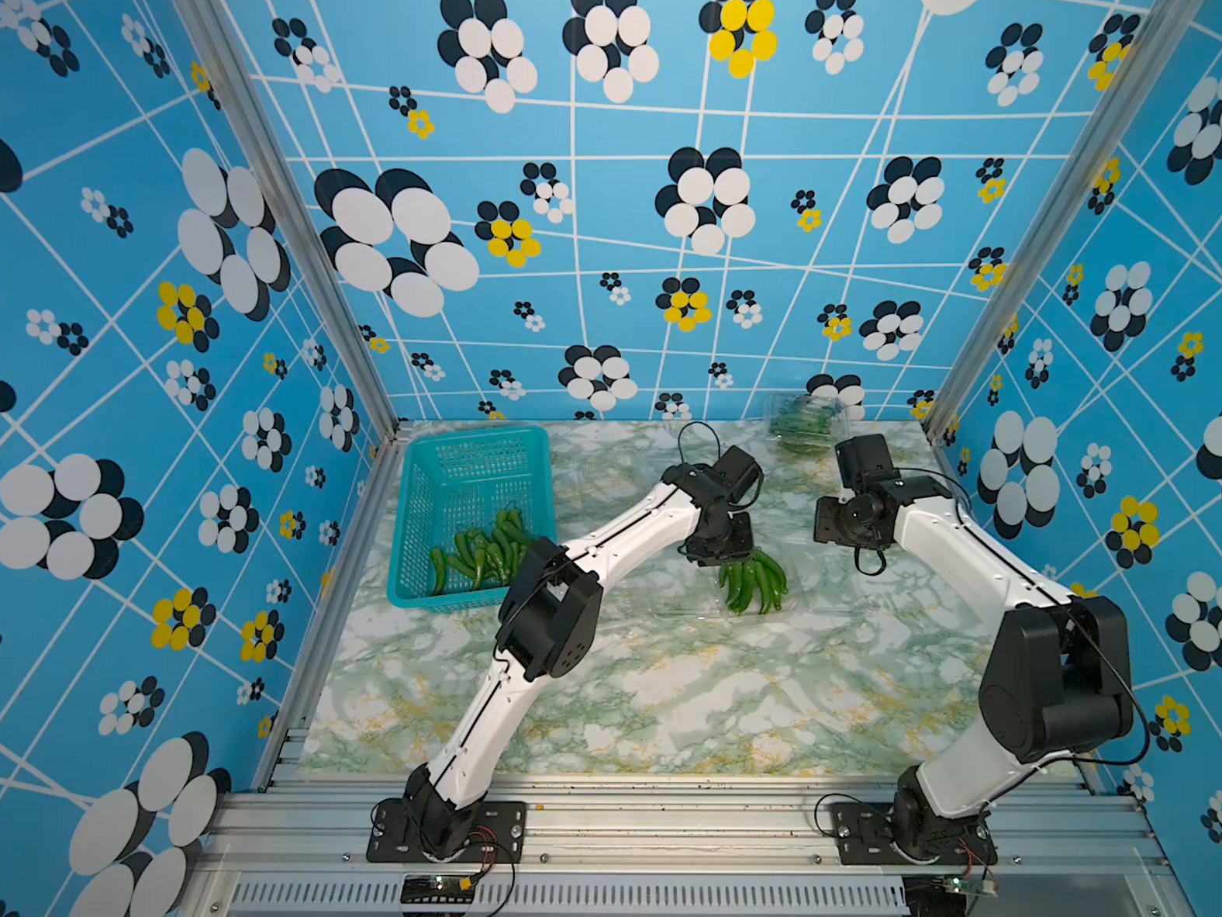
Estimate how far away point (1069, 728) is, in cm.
46.3
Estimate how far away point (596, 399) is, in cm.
122.9
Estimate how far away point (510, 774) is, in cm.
80.6
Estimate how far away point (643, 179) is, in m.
0.883
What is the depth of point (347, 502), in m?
1.120
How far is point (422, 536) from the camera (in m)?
1.000
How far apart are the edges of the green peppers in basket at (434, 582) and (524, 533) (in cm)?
17.2
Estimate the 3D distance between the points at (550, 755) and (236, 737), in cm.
46.0
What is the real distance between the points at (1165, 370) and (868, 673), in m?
0.565
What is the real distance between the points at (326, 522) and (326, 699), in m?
0.319
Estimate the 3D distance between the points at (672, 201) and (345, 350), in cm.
65.5
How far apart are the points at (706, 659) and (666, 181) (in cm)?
74.8
